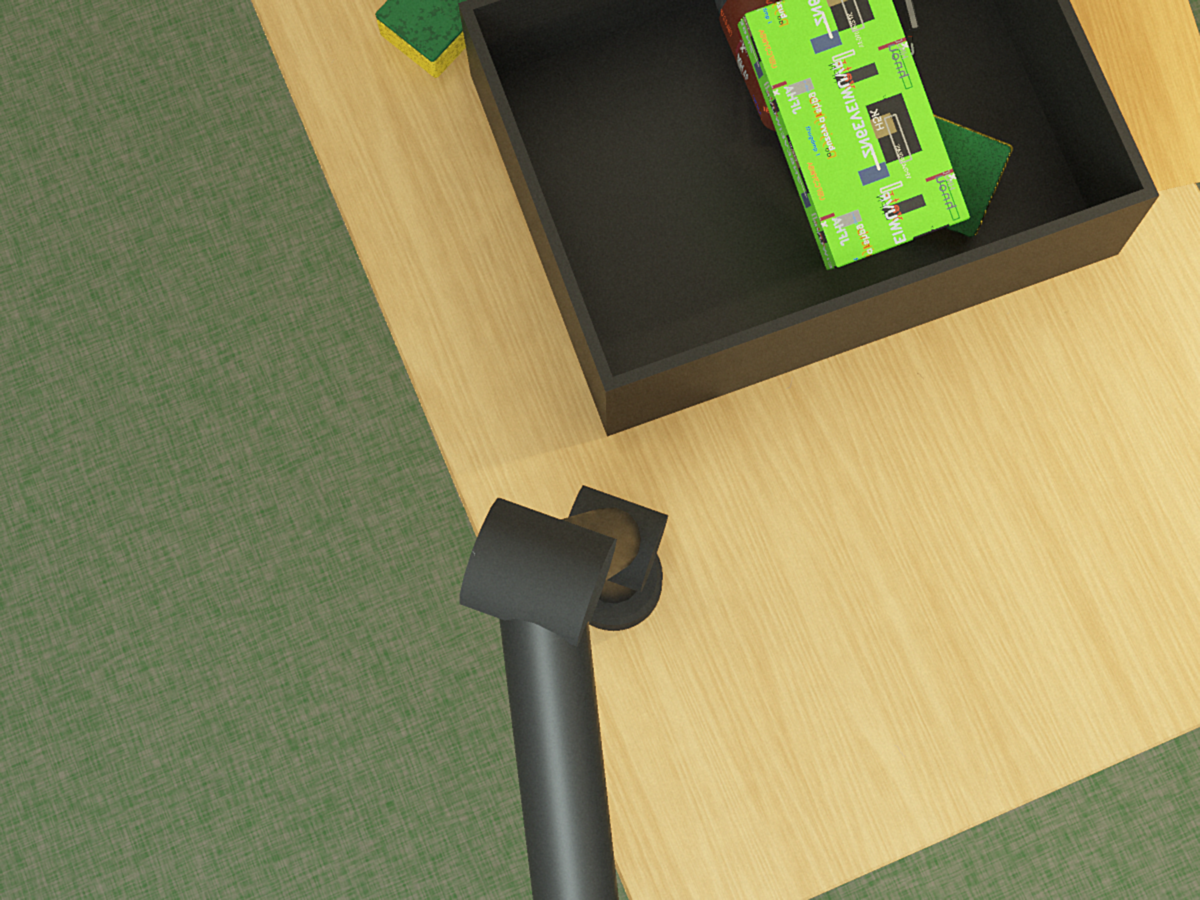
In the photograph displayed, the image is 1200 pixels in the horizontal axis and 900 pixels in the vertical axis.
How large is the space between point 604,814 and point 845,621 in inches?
20.47

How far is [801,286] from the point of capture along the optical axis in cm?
149.2

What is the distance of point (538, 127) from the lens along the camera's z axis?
152.5 cm

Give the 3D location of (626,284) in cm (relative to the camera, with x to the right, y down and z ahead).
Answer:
(1.9, -12.1, 149.4)

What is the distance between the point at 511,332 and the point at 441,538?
63.9cm

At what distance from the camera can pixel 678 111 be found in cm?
152.7

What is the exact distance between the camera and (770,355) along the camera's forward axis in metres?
1.416

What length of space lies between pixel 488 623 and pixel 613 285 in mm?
663

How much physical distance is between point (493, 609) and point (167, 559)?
1.244 meters

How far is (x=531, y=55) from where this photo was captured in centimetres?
152.5

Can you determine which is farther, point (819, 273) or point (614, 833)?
point (819, 273)

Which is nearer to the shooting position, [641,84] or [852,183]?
[852,183]

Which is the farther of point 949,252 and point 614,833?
point 949,252

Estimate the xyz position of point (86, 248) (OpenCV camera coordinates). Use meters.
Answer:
(-0.548, -0.215, 2.177)

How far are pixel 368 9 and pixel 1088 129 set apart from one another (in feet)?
1.787

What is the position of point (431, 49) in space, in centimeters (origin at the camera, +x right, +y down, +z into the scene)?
(-12.5, -29.6, 150.7)

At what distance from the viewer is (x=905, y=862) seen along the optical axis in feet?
6.600

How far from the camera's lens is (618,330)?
1486mm

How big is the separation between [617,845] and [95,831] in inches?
32.23

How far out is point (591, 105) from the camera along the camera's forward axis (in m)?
1.529

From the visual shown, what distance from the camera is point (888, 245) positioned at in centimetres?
140.0
